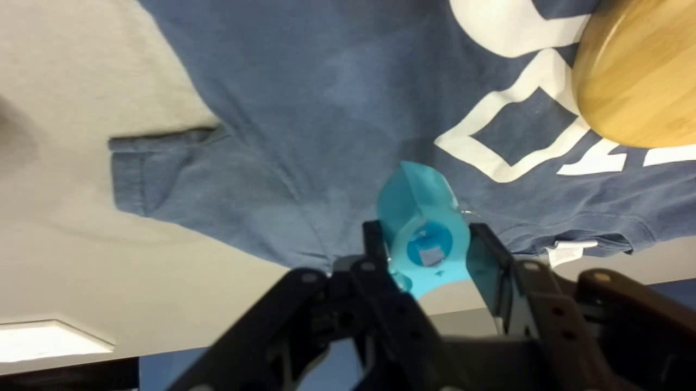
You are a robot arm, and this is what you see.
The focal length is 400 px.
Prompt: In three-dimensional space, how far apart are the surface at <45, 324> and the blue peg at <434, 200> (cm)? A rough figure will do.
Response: 48 cm

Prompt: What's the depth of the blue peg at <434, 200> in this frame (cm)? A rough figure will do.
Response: 15 cm

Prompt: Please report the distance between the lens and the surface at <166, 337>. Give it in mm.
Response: 522 mm

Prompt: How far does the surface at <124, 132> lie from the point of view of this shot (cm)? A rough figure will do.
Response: 21 cm

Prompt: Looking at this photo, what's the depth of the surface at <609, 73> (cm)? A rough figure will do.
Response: 18 cm

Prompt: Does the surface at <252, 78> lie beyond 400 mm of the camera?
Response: no

